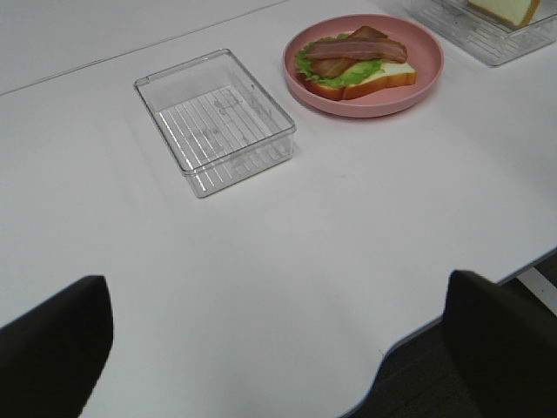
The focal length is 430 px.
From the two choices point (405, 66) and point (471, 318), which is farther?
point (405, 66)

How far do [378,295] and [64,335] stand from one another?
1.056 ft

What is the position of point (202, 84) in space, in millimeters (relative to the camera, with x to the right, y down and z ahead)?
(-101, -144, 584)

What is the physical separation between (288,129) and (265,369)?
239mm

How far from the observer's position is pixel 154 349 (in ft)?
1.20

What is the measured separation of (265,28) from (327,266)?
447mm

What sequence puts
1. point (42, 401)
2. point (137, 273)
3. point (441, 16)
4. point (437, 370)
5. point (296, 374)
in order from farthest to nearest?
point (437, 370) > point (441, 16) > point (137, 273) > point (296, 374) > point (42, 401)

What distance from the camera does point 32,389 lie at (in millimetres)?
84

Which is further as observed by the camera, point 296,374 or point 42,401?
point 296,374

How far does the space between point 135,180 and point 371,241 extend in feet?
0.90

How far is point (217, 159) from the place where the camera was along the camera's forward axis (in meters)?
0.44

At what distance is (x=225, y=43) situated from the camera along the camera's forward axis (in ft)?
2.22

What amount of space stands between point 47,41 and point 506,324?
808 millimetres

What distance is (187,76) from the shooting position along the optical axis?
567 mm

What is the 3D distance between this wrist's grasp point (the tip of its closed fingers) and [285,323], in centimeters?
26.4

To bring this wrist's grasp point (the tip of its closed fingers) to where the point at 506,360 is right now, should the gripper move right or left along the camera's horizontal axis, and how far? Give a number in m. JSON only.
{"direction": "right", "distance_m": 0.050}

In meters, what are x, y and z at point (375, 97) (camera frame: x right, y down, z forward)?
(0.126, -0.119, 0.553)

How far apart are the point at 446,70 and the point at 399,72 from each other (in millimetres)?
82

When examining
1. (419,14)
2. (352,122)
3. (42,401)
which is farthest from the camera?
(419,14)

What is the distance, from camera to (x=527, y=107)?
52.5cm

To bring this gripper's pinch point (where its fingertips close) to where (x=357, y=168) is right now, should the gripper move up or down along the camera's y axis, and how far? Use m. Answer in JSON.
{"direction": "up", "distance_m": 0.056}

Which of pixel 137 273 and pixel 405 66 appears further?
pixel 405 66

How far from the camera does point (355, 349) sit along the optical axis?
1.154 ft

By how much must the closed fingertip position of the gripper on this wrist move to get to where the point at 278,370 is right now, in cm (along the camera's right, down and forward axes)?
(0.2, 11.3, 22.5)

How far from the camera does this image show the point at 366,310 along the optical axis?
14.67 inches

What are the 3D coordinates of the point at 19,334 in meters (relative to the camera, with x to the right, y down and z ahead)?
(-0.051, 0.028, 0.085)

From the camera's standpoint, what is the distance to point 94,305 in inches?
4.28
